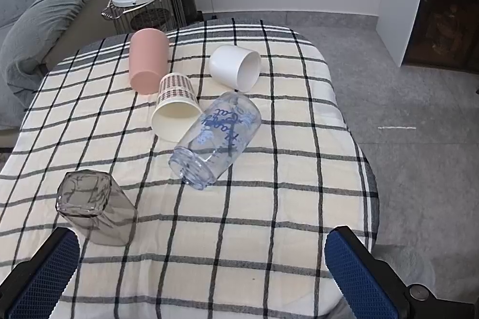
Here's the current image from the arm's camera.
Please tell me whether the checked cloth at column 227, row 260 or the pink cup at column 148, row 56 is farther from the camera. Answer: pink cup
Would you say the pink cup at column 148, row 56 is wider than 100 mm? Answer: No
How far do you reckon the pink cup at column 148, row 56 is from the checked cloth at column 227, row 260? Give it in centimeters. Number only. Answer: 33.6
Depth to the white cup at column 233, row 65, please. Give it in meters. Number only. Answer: 0.423
